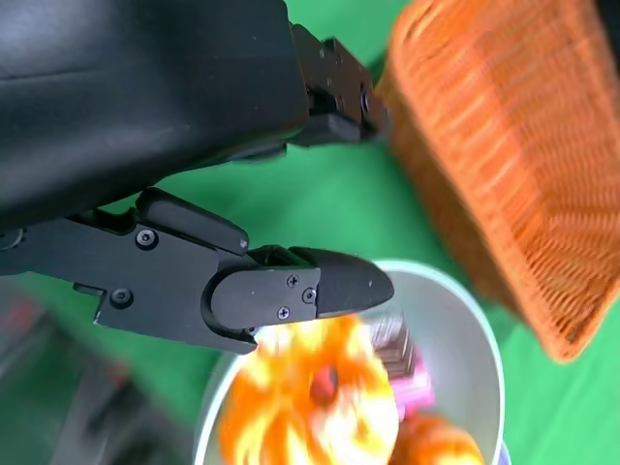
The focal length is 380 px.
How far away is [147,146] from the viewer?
0.067 m

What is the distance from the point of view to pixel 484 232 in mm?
249

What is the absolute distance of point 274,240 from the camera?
0.914 ft

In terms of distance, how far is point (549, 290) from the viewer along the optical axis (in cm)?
35.1

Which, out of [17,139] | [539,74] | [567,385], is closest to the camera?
[17,139]

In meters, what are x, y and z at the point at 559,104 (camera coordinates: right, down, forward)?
(0.224, -0.120, 0.347)

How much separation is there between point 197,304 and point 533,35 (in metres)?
0.366

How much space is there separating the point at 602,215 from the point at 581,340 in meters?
0.147

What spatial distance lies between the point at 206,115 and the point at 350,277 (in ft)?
0.275

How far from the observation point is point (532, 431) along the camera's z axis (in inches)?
16.34

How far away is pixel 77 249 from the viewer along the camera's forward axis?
8.7 cm

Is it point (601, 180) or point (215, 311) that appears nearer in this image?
point (215, 311)

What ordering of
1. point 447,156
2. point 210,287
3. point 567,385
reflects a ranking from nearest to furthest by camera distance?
1. point 210,287
2. point 447,156
3. point 567,385

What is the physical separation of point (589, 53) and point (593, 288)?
201mm

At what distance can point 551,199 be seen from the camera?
395mm

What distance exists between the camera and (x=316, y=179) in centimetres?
29.1

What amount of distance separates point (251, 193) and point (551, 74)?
28.8 centimetres

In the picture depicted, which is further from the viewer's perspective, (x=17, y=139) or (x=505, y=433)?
(x=505, y=433)

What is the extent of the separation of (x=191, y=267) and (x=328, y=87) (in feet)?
0.241

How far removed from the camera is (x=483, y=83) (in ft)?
1.174

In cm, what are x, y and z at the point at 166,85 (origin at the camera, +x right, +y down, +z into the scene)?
(-2.7, -2.6, 6.7)

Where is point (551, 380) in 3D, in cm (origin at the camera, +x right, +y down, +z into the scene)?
(26.8, 16.7, 42.8)

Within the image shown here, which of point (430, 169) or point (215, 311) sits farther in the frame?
point (430, 169)
